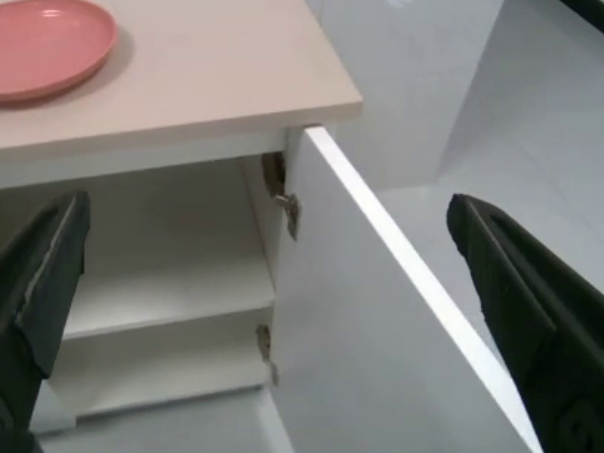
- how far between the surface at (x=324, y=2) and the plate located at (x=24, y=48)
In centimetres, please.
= 71.2
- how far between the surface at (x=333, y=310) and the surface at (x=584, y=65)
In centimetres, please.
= 178.6
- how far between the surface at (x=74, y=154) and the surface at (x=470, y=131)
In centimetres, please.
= 143.2
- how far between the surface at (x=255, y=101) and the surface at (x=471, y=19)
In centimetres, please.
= 91.8
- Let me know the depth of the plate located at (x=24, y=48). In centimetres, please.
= 44.3
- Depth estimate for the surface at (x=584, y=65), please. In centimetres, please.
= 186.4
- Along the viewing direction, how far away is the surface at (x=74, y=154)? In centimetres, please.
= 40.2
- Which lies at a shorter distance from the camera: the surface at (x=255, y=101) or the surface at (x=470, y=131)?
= surface at (x=255, y=101)
